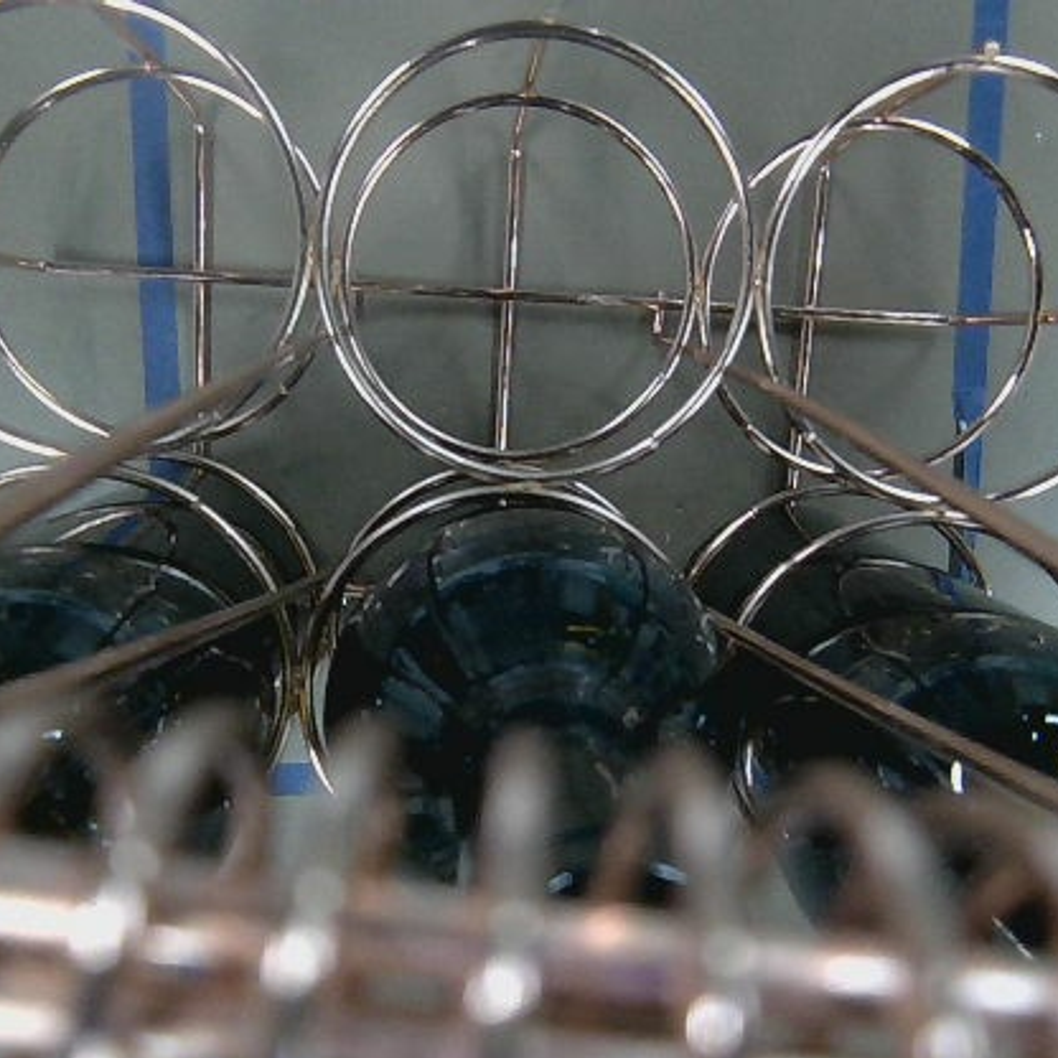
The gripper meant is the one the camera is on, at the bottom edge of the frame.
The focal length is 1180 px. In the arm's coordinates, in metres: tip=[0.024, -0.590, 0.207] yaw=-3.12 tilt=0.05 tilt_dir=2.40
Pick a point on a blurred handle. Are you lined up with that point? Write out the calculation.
Blurred handle: at (453, 995)
Where the gripper would land: (524, 715)
Offset right in the image: about -0.018 m
Offset up in the image: about 0.045 m (measured in the arm's xy plane; from this camera angle, the point appears below the landing spot)
Image right, in the arm's axes = (cos(yaw), sin(yaw)) = (cos(-3.12), sin(-3.12)) = (-1.000, -0.022)
Image up, in the arm's axes = (-sin(yaw), cos(yaw)) = (0.022, -1.000)
Move = offset right * image right + offset up * image up = -0.018 * (-1.000, -0.022) + 0.045 * (0.022, -1.000) = (0.019, -0.045) m
Target = tip + move = (0.024, -0.590) + (0.019, -0.045) = (0.043, -0.635) m
Distance to move = sqrt(0.019^2 + (-0.045)^2) = 0.049 m
Lined up (within 0.02 m)? 0.049 >= 0.02, so no
